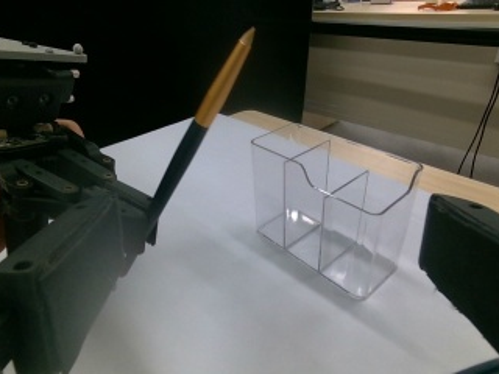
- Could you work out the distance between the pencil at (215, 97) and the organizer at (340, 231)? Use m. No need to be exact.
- ~0.16 metres
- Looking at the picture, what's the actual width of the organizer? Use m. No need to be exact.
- ~0.13 metres
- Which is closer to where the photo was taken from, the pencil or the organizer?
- the pencil
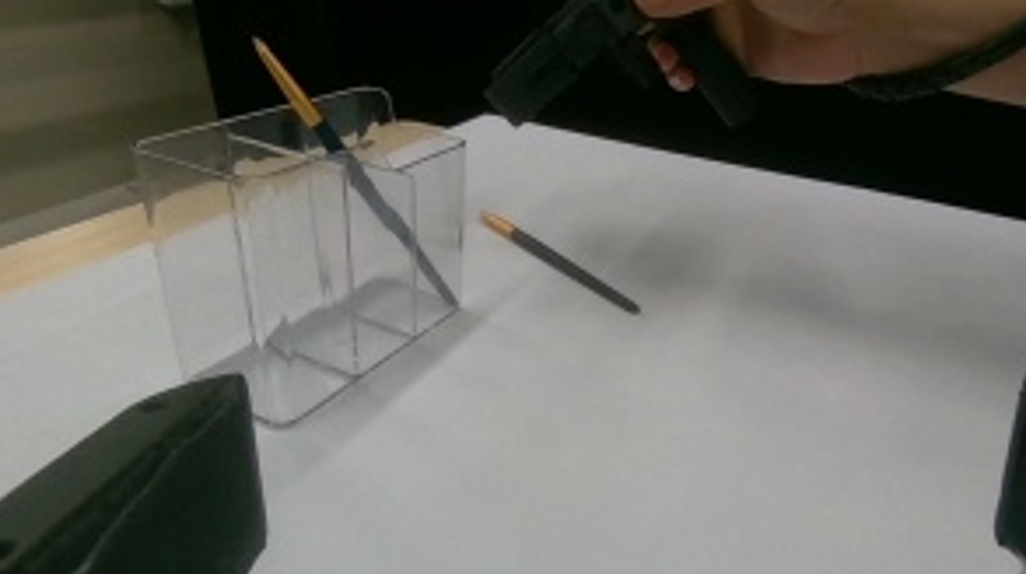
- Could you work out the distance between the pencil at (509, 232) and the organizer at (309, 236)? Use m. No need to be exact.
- ~0.20 metres
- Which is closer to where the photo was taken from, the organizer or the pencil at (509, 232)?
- the organizer
